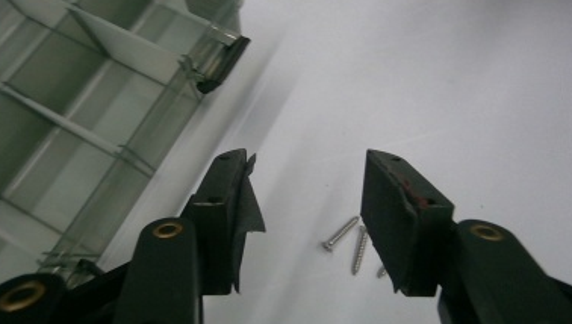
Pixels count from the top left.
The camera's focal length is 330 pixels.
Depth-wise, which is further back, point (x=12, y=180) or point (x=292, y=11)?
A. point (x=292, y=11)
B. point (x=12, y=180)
A. point (x=292, y=11)
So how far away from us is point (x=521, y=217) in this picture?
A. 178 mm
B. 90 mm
A. 178 mm
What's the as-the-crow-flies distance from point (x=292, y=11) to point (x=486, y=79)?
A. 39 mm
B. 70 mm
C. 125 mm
C. 125 mm
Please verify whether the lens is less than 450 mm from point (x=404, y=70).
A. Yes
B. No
A. Yes
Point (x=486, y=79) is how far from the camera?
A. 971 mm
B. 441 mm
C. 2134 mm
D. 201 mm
D. 201 mm
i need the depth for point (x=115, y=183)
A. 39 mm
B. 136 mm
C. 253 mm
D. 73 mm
B. 136 mm
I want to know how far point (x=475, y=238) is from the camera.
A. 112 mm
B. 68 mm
B. 68 mm
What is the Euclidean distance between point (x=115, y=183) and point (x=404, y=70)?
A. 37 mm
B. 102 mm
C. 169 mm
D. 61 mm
C. 169 mm
